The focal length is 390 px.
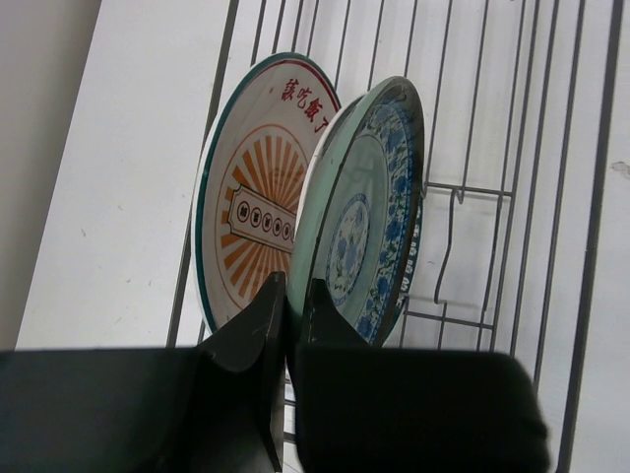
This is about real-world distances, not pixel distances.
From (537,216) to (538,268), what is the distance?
1.78 inches

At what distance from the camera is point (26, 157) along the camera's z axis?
0.395m

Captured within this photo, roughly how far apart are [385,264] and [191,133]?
10.42 inches

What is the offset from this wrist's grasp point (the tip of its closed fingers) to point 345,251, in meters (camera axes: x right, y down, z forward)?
(0.021, -0.011, 0.038)

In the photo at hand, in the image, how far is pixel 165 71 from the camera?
0.403m

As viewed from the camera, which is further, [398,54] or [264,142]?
[398,54]

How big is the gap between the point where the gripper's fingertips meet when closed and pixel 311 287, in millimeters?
28

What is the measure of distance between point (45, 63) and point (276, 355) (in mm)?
466

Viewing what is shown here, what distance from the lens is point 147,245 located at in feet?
1.272

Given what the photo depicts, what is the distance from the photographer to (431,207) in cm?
34.7

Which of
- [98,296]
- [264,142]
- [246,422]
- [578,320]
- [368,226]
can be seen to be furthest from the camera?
[98,296]

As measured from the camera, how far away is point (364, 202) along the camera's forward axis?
0.630 feet

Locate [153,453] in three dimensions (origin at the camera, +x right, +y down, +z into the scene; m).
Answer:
(-0.013, 0.017, 0.030)

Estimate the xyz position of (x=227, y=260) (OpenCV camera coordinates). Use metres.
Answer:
(-0.048, 0.011, 0.215)

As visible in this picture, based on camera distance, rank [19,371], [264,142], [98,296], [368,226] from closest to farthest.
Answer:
1. [19,371]
2. [368,226]
3. [264,142]
4. [98,296]

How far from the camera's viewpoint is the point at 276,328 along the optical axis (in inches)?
3.59

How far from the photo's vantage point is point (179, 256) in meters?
0.381

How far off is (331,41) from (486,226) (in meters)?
0.230

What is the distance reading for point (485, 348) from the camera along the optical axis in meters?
0.329

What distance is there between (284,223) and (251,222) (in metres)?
0.040

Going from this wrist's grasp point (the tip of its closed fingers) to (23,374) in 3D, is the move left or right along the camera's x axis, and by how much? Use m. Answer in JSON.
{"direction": "left", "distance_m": 0.019}

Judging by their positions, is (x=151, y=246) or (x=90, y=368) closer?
(x=90, y=368)

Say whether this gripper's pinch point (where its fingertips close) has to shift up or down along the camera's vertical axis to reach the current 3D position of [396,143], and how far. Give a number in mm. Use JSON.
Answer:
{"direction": "up", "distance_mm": 65}

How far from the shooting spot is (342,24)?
377mm

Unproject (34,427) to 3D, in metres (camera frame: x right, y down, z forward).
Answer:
(-0.022, 0.015, 0.030)

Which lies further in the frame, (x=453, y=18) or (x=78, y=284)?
(x=78, y=284)

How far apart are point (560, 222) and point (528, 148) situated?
0.230ft
